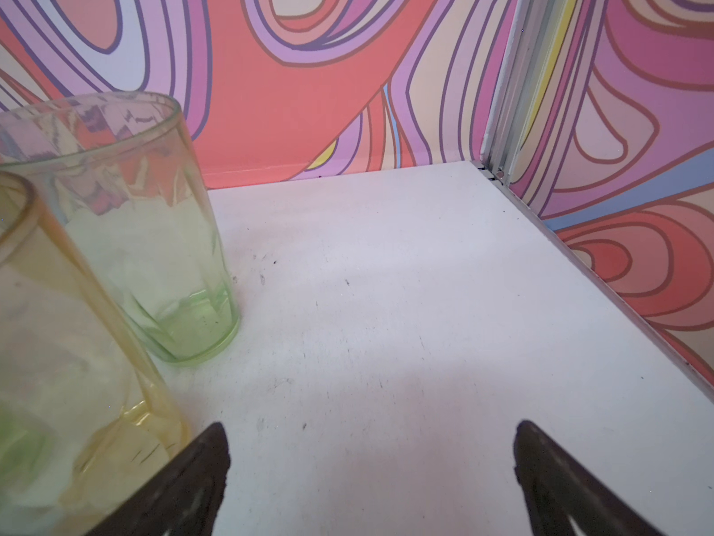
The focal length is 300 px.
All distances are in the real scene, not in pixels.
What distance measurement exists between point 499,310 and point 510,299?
0.057 feet

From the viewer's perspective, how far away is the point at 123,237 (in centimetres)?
13.0

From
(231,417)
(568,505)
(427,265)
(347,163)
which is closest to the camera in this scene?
(568,505)

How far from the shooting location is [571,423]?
0.171 meters

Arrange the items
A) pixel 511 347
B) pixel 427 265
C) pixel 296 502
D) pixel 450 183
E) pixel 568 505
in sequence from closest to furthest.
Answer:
pixel 568 505 < pixel 296 502 < pixel 511 347 < pixel 427 265 < pixel 450 183

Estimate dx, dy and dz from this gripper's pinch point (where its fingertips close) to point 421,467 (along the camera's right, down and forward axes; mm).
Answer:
(30, 49, 65)

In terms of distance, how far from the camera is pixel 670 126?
22.7 cm

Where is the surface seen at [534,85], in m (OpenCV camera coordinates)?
(0.223, -0.213, 0.366)

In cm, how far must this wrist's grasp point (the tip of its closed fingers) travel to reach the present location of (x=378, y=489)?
8.1

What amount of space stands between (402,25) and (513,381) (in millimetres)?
362

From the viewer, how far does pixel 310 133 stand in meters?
0.392

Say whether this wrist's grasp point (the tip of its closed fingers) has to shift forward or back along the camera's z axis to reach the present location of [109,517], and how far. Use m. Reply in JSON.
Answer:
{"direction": "back", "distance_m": 0.034}

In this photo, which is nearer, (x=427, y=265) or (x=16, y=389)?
(x=16, y=389)

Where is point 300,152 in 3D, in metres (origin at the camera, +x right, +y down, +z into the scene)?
(-0.074, -0.144, 0.404)

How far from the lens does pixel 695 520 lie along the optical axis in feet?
0.453

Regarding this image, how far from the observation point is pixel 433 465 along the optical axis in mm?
160

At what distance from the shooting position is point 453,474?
0.157 metres

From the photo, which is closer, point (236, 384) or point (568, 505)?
point (568, 505)

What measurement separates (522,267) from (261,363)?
0.749 feet

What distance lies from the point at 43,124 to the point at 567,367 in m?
0.321

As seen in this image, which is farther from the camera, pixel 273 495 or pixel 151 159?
pixel 273 495

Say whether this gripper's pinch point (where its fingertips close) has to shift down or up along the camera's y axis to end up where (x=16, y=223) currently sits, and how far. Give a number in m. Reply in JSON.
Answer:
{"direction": "up", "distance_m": 0.061}

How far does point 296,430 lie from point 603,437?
176 millimetres

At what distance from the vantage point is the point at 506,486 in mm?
152

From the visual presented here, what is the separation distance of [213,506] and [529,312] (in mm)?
228

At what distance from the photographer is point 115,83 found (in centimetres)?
33.3

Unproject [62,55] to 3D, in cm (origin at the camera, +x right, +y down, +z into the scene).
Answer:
(-29.6, -20.0, 31.4)
